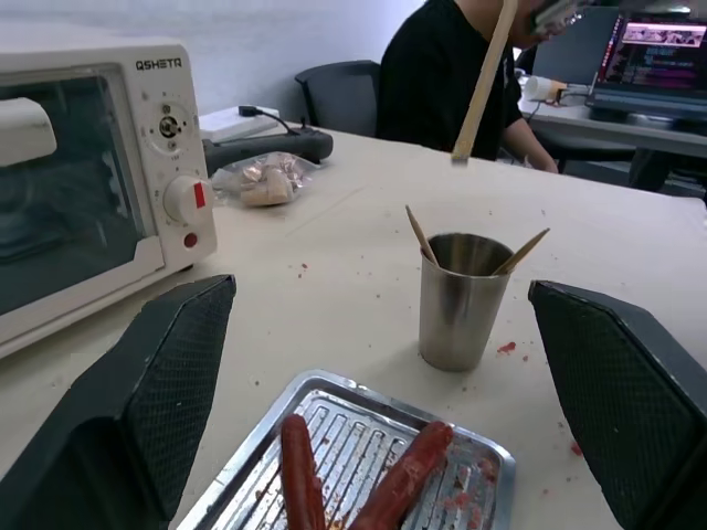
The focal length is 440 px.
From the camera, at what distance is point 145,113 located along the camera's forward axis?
0.934 ft

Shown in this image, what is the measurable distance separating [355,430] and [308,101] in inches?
31.54

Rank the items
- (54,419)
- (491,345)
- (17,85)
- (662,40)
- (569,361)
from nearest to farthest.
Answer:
(54,419), (569,361), (17,85), (491,345), (662,40)

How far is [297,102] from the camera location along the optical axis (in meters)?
0.912

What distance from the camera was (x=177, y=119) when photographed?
308 mm

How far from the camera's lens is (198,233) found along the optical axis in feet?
1.199

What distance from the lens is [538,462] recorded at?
0.239 m

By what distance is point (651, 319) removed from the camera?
74mm

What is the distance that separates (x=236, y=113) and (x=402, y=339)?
2.058 feet

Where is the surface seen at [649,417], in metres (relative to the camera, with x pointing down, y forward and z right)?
(0.023, 0.064, 0.045)

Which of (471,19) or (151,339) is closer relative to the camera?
(151,339)

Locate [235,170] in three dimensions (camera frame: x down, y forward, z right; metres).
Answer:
(-0.118, 0.534, -0.144)

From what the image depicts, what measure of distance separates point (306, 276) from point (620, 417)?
34.9 centimetres

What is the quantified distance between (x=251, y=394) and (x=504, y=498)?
158 mm

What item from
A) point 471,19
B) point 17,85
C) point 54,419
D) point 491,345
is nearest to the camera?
point 54,419

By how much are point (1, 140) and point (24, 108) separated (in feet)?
0.067

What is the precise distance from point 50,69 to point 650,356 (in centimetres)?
28.6

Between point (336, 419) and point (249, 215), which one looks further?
point (249, 215)

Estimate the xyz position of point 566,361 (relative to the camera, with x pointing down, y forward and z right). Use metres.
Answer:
(0.019, 0.086, 0.043)

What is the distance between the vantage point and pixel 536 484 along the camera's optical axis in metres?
0.227

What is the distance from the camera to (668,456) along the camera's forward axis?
6.1cm

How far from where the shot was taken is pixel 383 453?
24.1cm

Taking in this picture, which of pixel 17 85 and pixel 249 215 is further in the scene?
pixel 249 215
